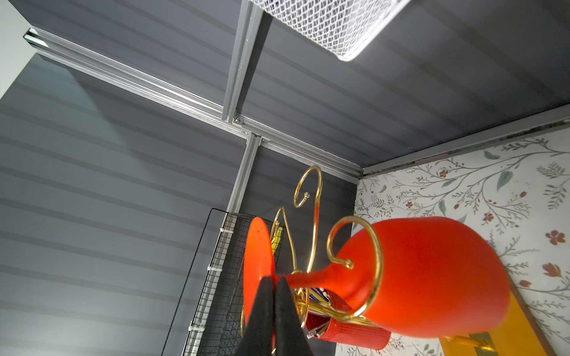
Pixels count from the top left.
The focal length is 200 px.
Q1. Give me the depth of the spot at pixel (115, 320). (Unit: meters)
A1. 0.44 meters

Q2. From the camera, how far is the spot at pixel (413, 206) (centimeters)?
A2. 45 centimeters

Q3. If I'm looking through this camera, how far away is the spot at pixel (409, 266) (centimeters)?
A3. 12 centimeters

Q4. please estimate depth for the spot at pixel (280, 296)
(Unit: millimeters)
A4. 79 millimeters

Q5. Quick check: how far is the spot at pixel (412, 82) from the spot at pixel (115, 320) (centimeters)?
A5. 74 centimeters

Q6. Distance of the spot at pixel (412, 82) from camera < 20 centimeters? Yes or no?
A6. no

